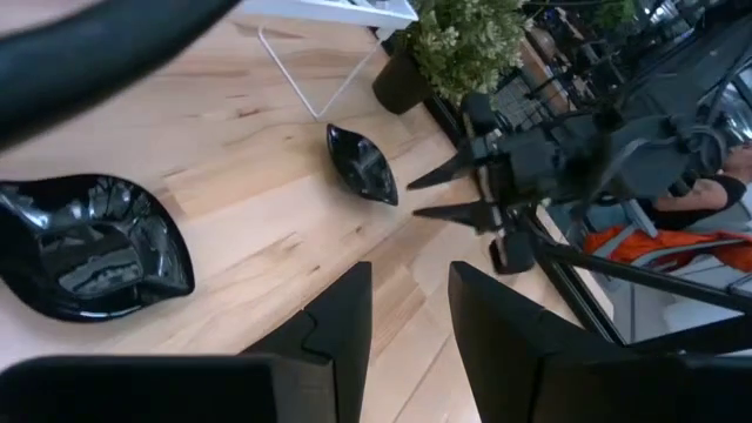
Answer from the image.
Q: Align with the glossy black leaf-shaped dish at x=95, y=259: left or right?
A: Left
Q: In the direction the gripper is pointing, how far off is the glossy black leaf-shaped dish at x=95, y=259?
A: ~10.0 centimeters
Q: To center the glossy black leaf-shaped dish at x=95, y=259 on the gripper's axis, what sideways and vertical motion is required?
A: 17.5 centimeters to the left, 4.3 centimeters down
